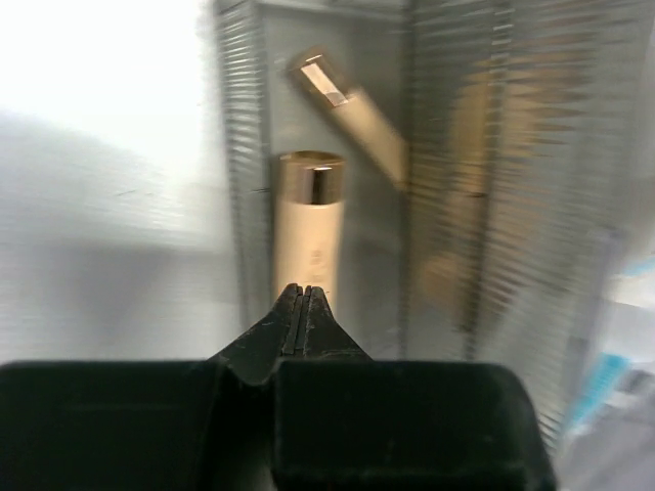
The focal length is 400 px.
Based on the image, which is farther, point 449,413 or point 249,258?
point 249,258

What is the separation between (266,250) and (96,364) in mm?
215

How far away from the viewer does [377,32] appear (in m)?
0.238

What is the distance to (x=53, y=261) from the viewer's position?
191 mm

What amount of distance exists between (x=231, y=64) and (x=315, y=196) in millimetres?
81

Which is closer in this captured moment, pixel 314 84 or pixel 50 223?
pixel 50 223

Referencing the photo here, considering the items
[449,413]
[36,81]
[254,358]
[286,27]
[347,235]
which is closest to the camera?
[449,413]

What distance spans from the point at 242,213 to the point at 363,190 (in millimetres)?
85

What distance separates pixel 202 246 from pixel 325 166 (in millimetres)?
84

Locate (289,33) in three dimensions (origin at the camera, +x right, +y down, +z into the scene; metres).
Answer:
(-0.017, -0.116, 0.215)

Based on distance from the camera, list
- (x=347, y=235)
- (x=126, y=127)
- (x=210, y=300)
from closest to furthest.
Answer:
(x=126, y=127) → (x=210, y=300) → (x=347, y=235)

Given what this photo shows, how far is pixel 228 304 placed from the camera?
9.75 inches

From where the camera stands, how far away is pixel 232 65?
205mm

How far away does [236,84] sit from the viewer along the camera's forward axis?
0.687ft

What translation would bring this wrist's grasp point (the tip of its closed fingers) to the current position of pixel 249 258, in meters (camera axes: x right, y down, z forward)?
(-0.038, -0.011, 0.096)

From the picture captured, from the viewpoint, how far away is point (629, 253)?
0.578 ft

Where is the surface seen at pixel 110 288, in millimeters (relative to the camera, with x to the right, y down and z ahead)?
(-110, 21, 209)

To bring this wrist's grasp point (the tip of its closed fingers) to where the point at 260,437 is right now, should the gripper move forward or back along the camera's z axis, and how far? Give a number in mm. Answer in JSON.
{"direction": "back", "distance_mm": 91}

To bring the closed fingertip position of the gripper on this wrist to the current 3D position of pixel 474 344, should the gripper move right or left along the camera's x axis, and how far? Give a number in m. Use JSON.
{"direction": "right", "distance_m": 0.079}

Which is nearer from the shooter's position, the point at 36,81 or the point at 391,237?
the point at 36,81

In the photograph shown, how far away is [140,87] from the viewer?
0.187m

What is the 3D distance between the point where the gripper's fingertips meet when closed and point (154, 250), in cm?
10.7

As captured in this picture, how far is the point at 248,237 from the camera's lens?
24.0 centimetres

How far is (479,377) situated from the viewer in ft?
0.110

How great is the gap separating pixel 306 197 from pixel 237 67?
0.077 meters

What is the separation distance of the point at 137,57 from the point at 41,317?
13.4cm

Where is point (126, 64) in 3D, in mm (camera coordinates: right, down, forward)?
(-88, -84, 182)
